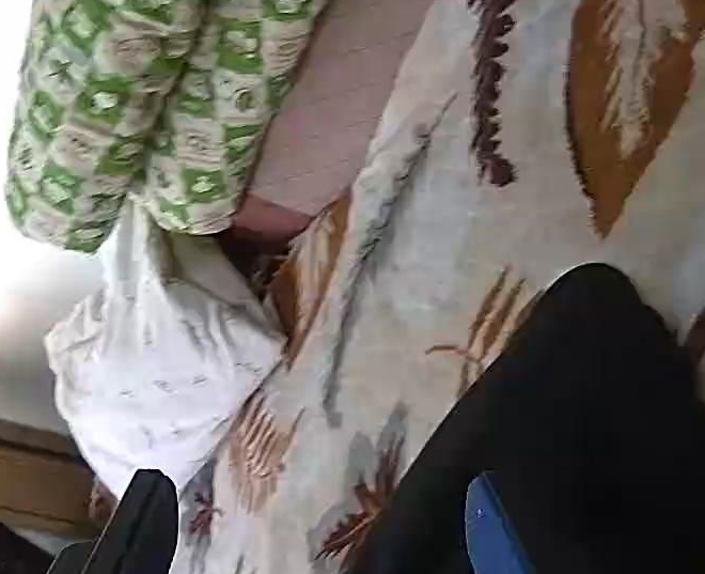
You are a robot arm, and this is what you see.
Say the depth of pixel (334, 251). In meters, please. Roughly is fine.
0.58 meters or so.
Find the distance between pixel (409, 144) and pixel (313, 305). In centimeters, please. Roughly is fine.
Approximately 18 centimeters.
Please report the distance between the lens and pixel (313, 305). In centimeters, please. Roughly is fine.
Roughly 60 centimeters.
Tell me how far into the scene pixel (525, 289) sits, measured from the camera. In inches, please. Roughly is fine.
About 12 inches.
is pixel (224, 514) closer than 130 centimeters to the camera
yes
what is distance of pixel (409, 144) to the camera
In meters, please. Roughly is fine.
Somewhere near 0.49 meters.
